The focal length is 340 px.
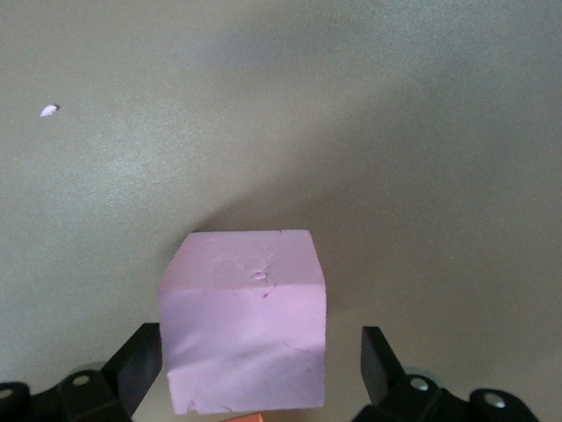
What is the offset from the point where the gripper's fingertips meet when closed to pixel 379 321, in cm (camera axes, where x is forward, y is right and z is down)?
(4.1, 6.8, 0.2)

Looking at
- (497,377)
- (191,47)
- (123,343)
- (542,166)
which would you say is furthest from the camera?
(497,377)

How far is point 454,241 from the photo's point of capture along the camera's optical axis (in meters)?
0.19

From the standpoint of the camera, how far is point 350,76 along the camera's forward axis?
0.16 m

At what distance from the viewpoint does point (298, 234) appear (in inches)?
7.02

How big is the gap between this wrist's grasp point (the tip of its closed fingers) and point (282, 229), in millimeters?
58

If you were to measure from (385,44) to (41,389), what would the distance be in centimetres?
27.6

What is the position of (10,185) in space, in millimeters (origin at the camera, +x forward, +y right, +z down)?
(170, -138, -15)

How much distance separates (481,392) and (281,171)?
12.1cm

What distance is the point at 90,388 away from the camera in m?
0.10

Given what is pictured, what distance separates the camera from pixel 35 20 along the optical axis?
149 millimetres

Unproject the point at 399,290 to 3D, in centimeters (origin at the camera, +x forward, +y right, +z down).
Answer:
(19.9, 6.8, 4.4)

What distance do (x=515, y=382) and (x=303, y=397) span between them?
17.1cm

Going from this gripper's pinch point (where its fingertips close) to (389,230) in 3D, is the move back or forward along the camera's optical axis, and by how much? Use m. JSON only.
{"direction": "forward", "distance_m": 0.023}

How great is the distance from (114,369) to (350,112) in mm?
147

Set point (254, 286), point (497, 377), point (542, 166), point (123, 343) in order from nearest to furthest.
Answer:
point (254, 286) → point (542, 166) → point (123, 343) → point (497, 377)

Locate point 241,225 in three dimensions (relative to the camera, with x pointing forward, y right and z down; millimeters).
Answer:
(183, -22, 6)

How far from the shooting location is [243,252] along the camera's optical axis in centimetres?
15.5

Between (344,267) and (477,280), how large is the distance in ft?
0.27

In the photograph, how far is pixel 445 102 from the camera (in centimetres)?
16.8

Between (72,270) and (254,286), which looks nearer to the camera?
(254,286)

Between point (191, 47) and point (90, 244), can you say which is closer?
point (191, 47)

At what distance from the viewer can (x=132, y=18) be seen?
0.15 meters

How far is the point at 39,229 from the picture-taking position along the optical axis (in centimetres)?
17.7

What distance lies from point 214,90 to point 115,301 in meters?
0.13

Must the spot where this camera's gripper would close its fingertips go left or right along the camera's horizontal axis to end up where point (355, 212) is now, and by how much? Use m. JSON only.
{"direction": "right", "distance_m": 0.049}

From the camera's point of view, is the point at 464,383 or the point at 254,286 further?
the point at 464,383
